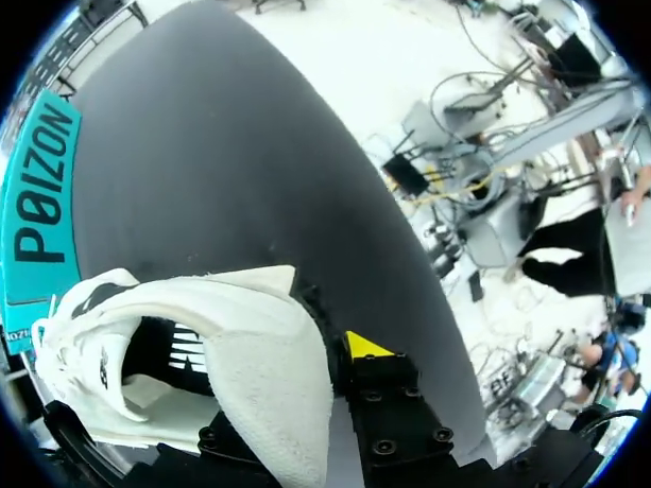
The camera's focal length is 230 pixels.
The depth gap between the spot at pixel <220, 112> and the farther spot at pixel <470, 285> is 776 mm.
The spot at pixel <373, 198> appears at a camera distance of 202 mm.
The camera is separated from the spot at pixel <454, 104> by 672 mm.
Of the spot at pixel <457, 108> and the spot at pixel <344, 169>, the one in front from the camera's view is the spot at pixel <344, 169>.
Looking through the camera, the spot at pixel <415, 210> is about 874 mm away.
